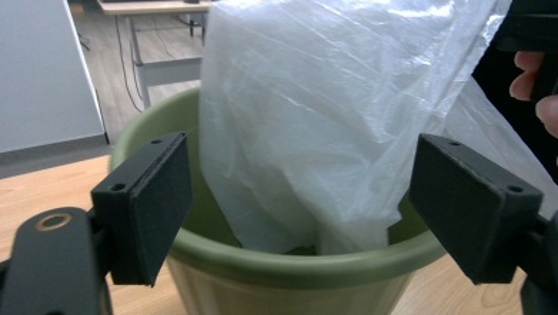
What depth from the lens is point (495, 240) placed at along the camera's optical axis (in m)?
0.071

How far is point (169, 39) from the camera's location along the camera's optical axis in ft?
13.028

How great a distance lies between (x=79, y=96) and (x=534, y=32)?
186.3 centimetres

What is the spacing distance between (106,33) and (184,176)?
4852mm

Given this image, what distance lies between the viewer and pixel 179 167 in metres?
0.096

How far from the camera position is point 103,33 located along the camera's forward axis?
4079 millimetres

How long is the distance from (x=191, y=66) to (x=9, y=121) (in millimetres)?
952

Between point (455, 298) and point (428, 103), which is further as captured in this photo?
point (455, 298)

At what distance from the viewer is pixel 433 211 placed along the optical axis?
0.310ft

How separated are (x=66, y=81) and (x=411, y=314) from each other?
5.841 ft

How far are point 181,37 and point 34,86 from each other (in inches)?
112.48

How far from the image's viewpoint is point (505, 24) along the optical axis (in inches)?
5.58

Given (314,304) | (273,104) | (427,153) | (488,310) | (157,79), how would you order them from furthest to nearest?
(157,79) > (488,310) > (273,104) > (314,304) > (427,153)

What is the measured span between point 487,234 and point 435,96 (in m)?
0.088

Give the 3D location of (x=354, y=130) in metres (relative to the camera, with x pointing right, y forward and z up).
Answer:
(0.037, 0.152, 0.013)

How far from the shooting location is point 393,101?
148mm

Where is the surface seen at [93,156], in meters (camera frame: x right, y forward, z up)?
(-0.973, 1.633, 0.007)

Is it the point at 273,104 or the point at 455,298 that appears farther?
the point at 455,298

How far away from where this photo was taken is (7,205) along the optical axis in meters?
0.420

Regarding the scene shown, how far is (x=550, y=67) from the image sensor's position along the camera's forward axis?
15.1 cm

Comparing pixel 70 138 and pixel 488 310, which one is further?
pixel 70 138

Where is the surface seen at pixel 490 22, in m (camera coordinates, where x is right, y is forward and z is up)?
(0.095, 0.137, 0.061)

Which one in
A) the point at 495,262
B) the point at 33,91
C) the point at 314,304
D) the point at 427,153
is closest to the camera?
the point at 495,262
